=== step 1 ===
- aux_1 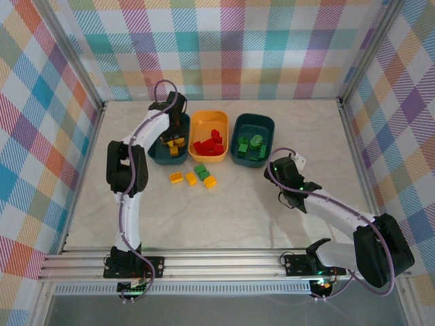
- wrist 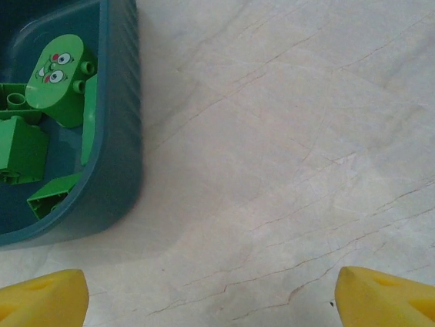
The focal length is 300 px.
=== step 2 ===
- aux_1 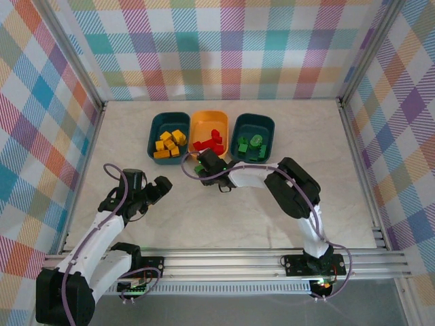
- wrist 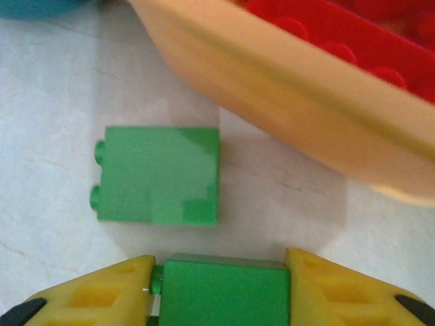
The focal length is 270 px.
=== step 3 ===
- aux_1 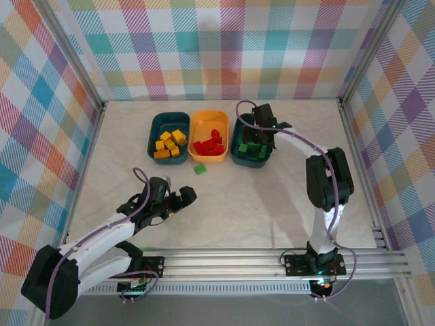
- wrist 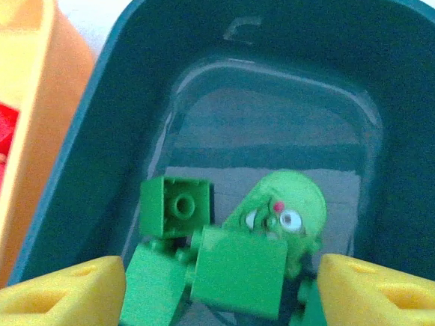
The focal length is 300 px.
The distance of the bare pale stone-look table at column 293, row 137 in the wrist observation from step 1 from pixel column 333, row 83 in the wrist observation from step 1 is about 43 millimeters.
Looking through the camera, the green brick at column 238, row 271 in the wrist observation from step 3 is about 133 millimeters away.
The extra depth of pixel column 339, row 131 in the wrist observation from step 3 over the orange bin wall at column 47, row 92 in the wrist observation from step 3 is 28 millimeters.
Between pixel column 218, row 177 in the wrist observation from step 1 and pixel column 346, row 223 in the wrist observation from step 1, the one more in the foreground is pixel column 346, row 223 in the wrist observation from step 1.
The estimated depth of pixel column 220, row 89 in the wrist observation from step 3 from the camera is 193 millimeters.
